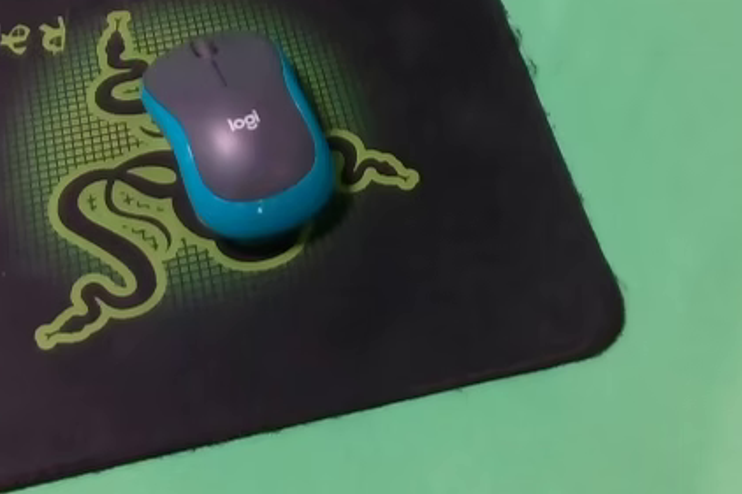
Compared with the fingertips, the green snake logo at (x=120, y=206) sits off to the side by 65 millimeters left.
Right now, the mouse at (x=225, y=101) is 255 millimeters from the gripper tips.
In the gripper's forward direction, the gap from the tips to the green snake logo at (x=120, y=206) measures 254 millimeters.
